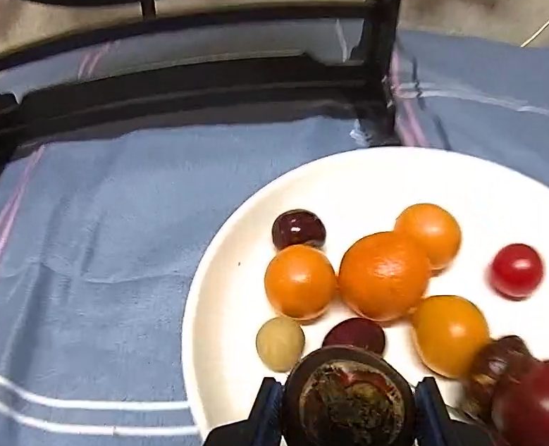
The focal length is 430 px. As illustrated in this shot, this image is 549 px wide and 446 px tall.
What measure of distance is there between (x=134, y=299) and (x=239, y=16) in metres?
0.203

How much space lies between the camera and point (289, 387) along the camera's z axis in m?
0.106

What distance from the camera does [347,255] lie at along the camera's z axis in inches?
7.91

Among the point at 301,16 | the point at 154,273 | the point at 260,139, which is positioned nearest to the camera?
the point at 154,273

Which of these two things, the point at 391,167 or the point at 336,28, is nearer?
the point at 391,167

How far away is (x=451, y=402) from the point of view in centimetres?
17.7

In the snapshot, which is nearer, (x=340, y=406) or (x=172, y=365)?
(x=340, y=406)

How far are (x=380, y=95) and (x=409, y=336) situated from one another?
182 mm

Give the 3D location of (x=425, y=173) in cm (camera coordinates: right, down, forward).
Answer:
(9.5, -3.3, 26.5)

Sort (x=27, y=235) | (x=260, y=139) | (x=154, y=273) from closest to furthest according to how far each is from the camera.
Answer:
(x=154, y=273) < (x=27, y=235) < (x=260, y=139)

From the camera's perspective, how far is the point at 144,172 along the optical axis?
313mm

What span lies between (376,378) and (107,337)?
0.166 metres

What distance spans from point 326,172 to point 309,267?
0.080m

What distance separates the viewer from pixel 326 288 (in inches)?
7.77

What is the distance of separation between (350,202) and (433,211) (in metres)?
0.056

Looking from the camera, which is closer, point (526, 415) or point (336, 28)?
point (526, 415)

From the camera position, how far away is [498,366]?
0.148 meters

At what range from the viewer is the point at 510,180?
9.89 inches

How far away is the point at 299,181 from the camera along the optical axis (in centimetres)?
25.0

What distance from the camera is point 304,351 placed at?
0.201 metres

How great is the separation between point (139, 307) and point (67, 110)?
0.191 m

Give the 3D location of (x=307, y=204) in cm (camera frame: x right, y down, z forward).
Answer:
(1.9, -1.1, 25.0)

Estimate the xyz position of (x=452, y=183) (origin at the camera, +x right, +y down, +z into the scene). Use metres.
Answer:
(0.113, -0.028, 0.261)
